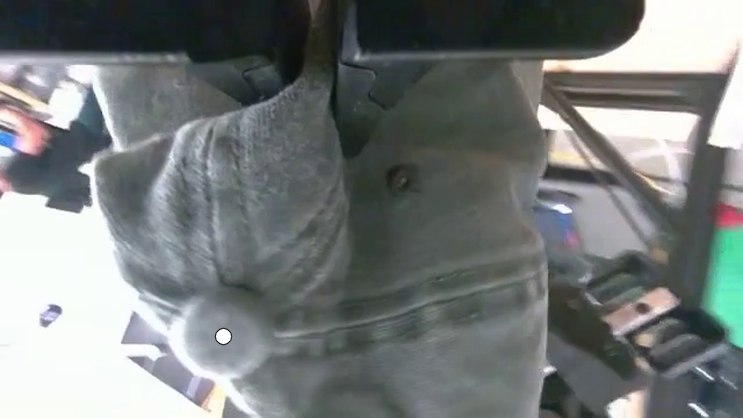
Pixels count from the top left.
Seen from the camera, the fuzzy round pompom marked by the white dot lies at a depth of 8.4 centimetres.
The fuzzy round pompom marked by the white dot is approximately 2.3 centimetres in width.
